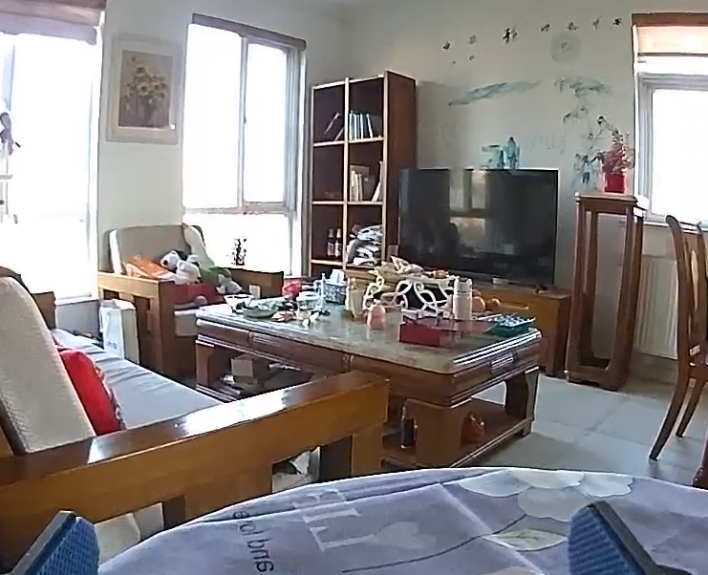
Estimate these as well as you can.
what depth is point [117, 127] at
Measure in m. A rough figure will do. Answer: Its depth is about 3.42 m.
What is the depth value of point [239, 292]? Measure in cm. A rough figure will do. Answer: About 324 cm.
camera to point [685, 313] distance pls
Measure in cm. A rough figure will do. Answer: About 204 cm from the camera.
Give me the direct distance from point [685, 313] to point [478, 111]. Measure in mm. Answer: The distance is about 2539 mm.
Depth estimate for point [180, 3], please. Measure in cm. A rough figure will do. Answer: The depth is 365 cm.
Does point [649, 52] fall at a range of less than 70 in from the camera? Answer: no
